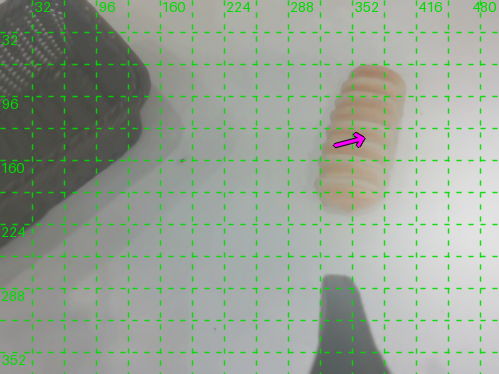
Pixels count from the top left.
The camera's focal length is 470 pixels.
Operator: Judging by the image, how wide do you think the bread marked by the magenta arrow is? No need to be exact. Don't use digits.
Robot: Seven centimetres
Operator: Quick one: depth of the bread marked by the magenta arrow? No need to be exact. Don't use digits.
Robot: Forty-two centimetres
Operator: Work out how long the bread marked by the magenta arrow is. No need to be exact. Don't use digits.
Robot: Fourteen centimetres
